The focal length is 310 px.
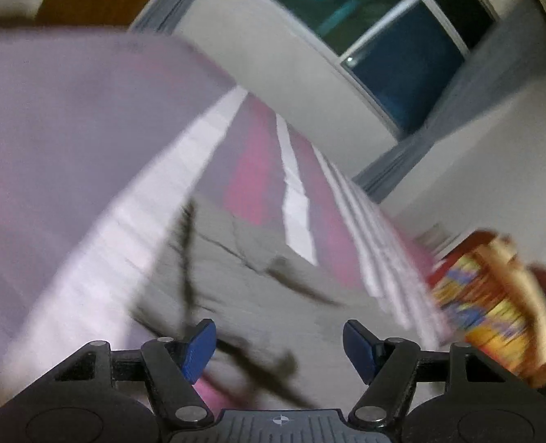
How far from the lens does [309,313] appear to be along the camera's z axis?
300 mm

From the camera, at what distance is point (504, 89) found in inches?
68.71

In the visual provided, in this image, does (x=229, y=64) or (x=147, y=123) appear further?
(x=229, y=64)

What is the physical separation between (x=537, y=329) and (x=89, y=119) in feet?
3.933

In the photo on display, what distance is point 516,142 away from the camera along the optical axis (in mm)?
1726

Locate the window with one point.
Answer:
[396, 43]

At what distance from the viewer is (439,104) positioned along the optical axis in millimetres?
1853

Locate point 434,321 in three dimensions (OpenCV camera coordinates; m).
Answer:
(0.469, 0.281, 0.766)

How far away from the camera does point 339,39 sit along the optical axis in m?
1.736

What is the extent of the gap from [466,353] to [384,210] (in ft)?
8.039

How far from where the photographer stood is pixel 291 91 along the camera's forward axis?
185.3 cm

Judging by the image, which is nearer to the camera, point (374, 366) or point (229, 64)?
point (374, 366)

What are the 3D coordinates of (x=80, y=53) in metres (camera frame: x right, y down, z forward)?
(-0.289, -0.263, 0.343)

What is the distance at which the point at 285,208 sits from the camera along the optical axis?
1.604 ft

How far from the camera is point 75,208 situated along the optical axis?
0.190m

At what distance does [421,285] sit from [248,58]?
159.3cm

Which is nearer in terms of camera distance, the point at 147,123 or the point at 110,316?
the point at 110,316

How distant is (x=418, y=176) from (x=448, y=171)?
0.281m
